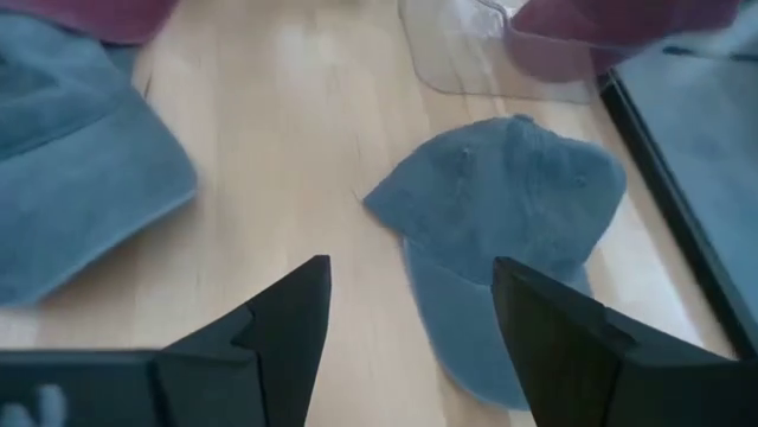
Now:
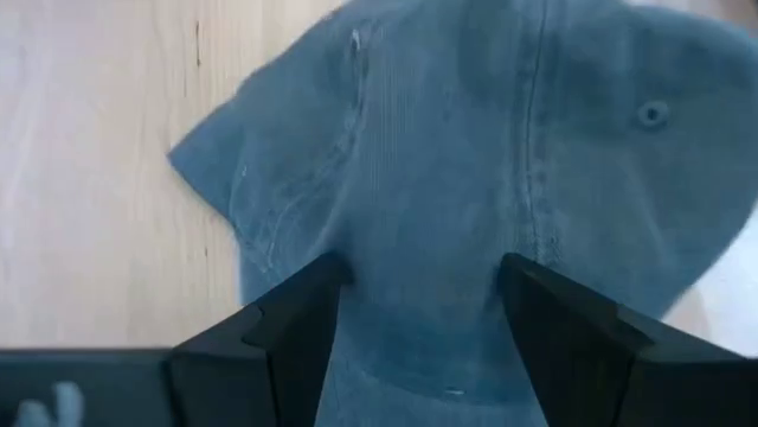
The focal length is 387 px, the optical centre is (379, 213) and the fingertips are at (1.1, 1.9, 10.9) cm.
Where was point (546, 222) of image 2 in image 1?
[547, 219]
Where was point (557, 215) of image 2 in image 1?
[550, 216]
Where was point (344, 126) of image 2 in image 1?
[457, 184]
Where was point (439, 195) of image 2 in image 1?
[501, 209]
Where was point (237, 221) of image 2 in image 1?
[405, 229]
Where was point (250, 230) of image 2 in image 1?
[415, 231]
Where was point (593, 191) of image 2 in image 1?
[559, 205]
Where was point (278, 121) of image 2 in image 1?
[423, 184]
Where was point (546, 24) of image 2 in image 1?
[536, 147]
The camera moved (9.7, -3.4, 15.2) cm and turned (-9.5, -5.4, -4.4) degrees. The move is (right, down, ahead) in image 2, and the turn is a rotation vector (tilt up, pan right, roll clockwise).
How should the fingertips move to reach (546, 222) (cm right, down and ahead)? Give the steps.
Same point in image 1: (547, 219)
Lens distortion: small
With the camera's turn undone = (547, 219) rotated by (9.5, 5.4, 4.4) degrees = (596, 168)
Parallax in y = 168 - 222 = -54 px
Pixels from centre = 168 - 213 = -45 px
Depth = (focal length * move down - pixels from centre * move ahead) / parallax = (387 * (-3.4) - (-45) * 15.2) / (-54) = (-1315.8 - (-684)) / (-54) = -631.8 / (-54) = 11.7 cm
Right of the camera = (x - centre x) * depth / focal length = (546 - 379) * 11.7 / 387 = 5.0 cm
Down from the camera = (y - centre y) * depth / focal length = (222 - 213) * 11.7 / 387 = 0.3 cm
From the fingertips = (right, down, depth) - fingertips = (5.0, 0.3, 11.7) - (1.1, 1.9, 10.9) = (3.9, -1.6, 0.8) cm
Between the fingers? maybe
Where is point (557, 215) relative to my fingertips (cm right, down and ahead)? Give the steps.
Same point in image 1: (550, 216)
Lens distortion: small
With the camera's turn undone = (550, 216) rotated by (9.5, 5.4, 4.4) degrees = (599, 165)
Parallax in y = 165 - 215 = -50 px
Pixels from centre = 165 - 213 = -48 px
Depth = (focal length * move down - pixels from centre * move ahead) / parallax = (387 * (-3.4) - (-48) * 15.2) / (-50) = (-1315.8 - (-729.6)) / (-50) = -586.2 / (-50) = 11.7 cm
Right of the camera = (x - centre x) * depth / focal length = (557 - 379) * 11.7 / 387 = 5.4 cm
Down from the camera = (y - centre y) * depth / focal length = (215 - 213) * 11.7 / 387 = 0.1 cm
From the fingertips = (right, down, depth) - fingertips = (5.4, 0.1, 11.7) - (1.1, 1.9, 10.9) = (4.3, -1.8, 0.8) cm
Between the fingers? maybe
